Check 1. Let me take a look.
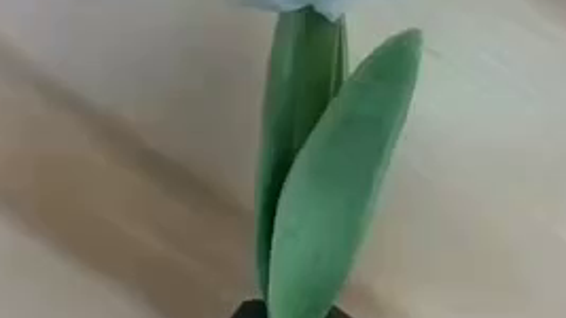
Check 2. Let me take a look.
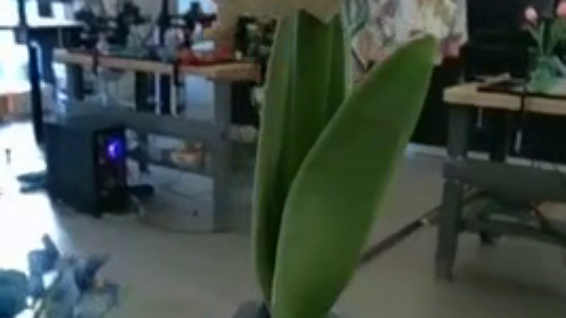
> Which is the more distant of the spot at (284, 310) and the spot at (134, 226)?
spot at (134, 226)
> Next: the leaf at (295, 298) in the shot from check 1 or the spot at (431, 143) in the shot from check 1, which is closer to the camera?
leaf at (295, 298) in the shot from check 1
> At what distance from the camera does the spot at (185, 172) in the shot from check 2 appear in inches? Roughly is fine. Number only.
145
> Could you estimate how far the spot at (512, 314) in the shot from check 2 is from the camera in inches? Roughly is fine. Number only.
112
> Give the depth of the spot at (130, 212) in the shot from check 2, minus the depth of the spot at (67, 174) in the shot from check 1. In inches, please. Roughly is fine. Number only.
143
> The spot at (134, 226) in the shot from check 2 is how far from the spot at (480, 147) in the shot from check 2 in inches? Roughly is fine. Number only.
69
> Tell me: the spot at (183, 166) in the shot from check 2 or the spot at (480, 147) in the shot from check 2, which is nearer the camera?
spot at (480, 147) in the shot from check 2
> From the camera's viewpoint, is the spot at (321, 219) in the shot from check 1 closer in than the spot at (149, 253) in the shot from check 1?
Yes.
